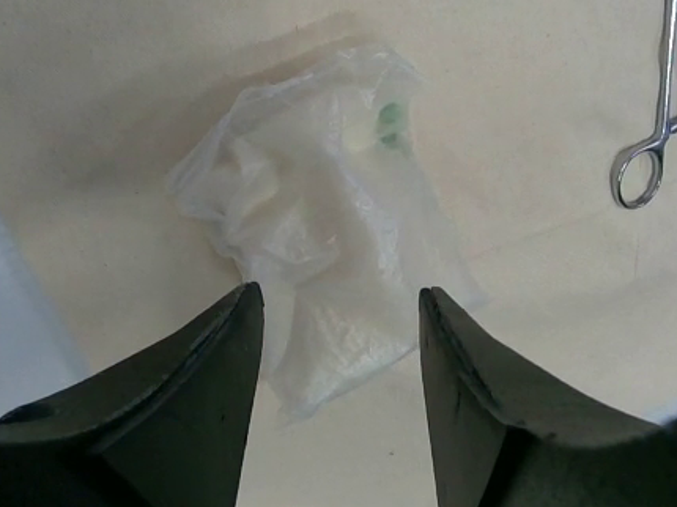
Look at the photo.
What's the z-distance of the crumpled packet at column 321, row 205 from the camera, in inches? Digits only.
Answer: 7.4
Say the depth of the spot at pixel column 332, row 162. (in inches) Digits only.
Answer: 7.3
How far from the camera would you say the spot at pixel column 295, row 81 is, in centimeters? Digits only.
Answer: 17.8
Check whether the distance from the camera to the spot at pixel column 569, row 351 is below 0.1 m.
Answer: no
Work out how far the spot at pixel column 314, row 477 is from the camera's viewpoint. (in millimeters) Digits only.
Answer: 284
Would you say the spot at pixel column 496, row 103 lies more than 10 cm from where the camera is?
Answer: yes
